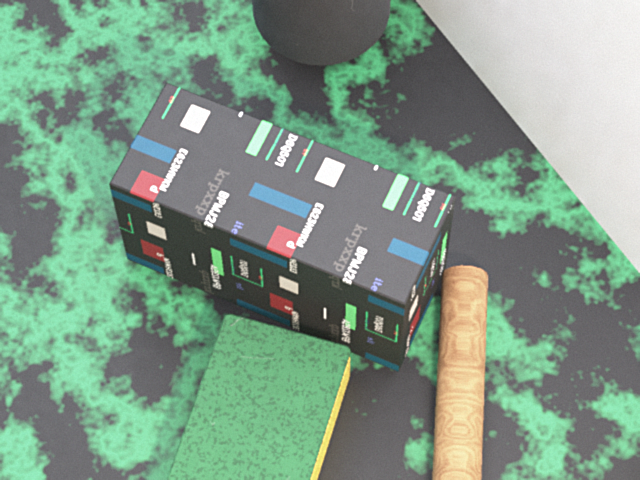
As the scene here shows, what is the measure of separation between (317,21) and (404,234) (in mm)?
166

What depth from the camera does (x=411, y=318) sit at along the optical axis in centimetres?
91.2

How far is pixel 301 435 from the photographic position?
0.895 metres

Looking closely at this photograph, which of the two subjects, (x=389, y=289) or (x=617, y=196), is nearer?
(x=389, y=289)

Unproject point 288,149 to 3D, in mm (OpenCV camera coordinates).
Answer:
(-16, -46, 903)

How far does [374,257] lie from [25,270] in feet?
0.701

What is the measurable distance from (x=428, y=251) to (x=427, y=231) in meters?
0.011

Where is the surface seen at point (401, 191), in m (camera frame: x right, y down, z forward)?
(0.041, -0.024, 0.892)

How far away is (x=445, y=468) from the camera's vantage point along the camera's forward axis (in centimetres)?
90.1

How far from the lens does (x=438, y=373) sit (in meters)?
0.931

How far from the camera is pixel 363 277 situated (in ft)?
2.860

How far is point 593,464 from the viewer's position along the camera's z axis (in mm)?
926

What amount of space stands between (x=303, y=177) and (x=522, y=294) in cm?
15.2

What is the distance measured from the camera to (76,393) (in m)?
0.944

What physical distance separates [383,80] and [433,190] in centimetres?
15.2

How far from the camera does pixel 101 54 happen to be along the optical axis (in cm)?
103.5

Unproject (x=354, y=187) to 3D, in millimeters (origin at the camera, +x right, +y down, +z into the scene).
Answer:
(17, -26, 893)

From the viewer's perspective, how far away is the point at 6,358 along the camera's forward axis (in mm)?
953

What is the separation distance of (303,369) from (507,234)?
15.1 centimetres
